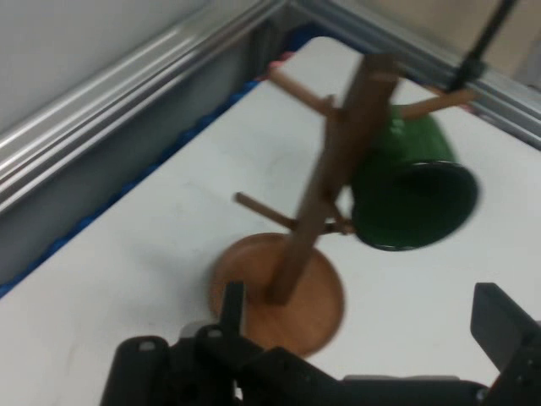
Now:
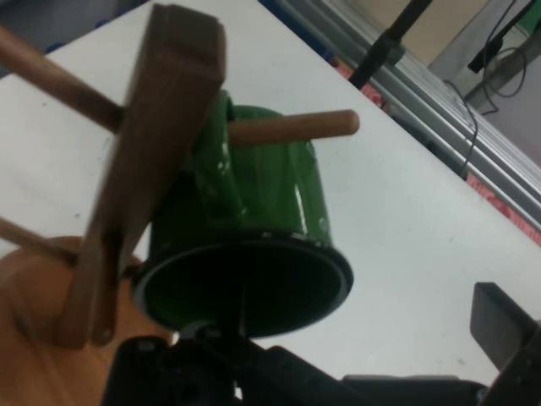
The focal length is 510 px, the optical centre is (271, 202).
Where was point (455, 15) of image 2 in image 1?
[526, 29]
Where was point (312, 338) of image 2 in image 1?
[452, 295]
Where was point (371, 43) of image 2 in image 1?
[456, 66]
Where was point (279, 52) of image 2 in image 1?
hidden
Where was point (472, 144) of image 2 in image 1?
out of view
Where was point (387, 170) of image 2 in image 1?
[490, 163]
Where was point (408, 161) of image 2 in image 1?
[508, 154]
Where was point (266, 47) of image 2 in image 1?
hidden
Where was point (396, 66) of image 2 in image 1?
[481, 81]
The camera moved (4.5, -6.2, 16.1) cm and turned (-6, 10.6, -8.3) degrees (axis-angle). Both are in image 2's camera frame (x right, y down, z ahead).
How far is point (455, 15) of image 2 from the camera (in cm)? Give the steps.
Match in image 1: (526, 29)
Lens distortion: small
Without the rotation = (526, 29) rotated by (6, -10.6, 8.3) degrees = (448, 14)
Parallax in x = 448 - 455 = -7 px, too small to triangulate
Depth by eye ≈ 83.1 cm
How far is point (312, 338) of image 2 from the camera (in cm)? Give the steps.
Match in image 1: (452, 295)
Lens distortion: small
Without the rotation = (452, 295) rotated by (6, -10.6, 8.3) degrees = (339, 255)
Parallax in y = 255 - 338 = -83 px
Pixels from centre = 255 - 202 = 53 px
Depth = (focal length × move down - pixels from centre × move ahead) / parallax = (510 × (-6.2) - 53 × 16.1) / (-83) = (-3162 - 853.3) / (-83) = -4015.3 / (-83) = 48.4 cm
